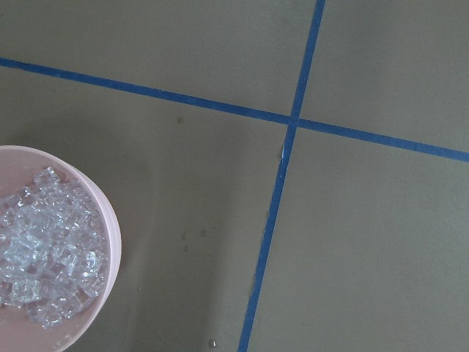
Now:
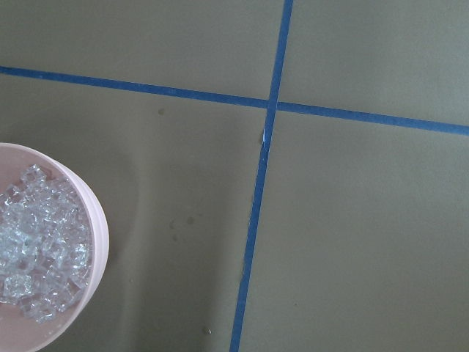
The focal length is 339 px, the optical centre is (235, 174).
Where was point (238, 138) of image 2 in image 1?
[257, 152]
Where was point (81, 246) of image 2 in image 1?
[92, 253]
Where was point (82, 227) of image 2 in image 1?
[94, 234]
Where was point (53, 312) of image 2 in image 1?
[59, 318]
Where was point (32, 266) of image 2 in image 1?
[41, 271]
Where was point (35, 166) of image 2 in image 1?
[49, 169]
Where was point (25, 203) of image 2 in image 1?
[37, 206]
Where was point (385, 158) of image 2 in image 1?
[403, 183]
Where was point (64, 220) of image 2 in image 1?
[76, 226]
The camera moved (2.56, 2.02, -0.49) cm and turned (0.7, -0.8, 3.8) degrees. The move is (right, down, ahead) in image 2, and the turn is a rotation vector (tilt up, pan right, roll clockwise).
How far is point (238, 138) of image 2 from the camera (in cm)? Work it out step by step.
In image 1: (257, 152)
Lens distortion: small
Without the rotation = (257, 152) rotated by (-0.7, 0.8, -3.8) degrees = (260, 155)
Parallax in x = 260 - 238 = 22 px
Pixels from centre = 260 - 235 = 25 px
Depth = (focal length · move right - pixels from centre · move ahead) / parallax = (339 · 2.56 - 25 · (-0.49)) / 22 = (867.84 - (-12.25)) / 22 = 880.09 / 22 = 40.0 cm
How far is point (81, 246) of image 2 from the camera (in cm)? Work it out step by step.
In image 1: (92, 253)
Lens distortion: small
Without the rotation = (92, 253) rotated by (-0.7, 0.8, -3.8) degrees = (103, 266)
Parallax in x = 103 - 81 = 22 px
Pixels from centre = 103 - 235 = -132 px
Depth = (focal length · move right - pixels from centre · move ahead) / parallax = (339 · 2.56 - (-132) · (-0.49)) / 22 = (867.84 - 64.68) / 22 = 803.16 / 22 = 36.5 cm
